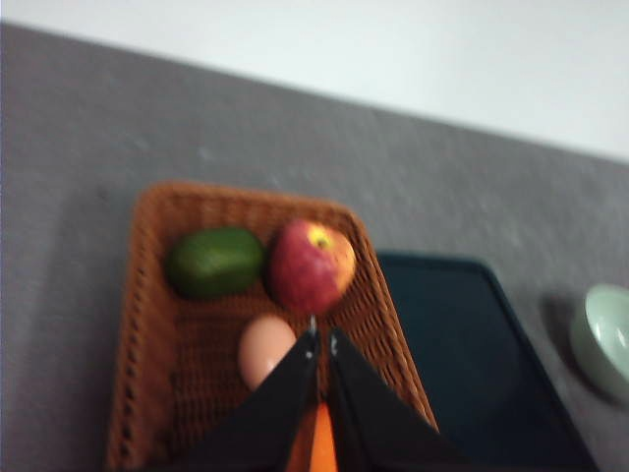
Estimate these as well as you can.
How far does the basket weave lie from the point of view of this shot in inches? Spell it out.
twelve inches

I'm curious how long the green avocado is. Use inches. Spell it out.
three inches

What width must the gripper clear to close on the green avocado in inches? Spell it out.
two inches

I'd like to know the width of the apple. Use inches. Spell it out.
three inches

